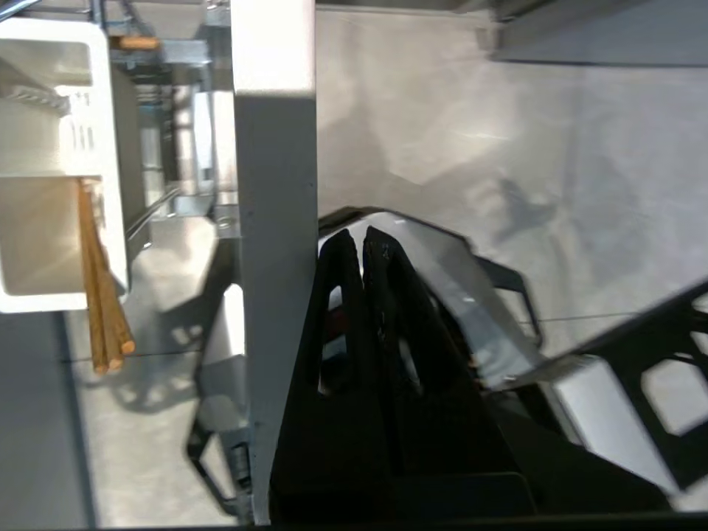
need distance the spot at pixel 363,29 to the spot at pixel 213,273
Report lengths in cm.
54.1
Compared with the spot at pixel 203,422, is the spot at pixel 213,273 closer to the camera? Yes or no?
No
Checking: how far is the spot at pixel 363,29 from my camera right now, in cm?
89.8
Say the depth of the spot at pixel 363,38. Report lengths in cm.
90.1
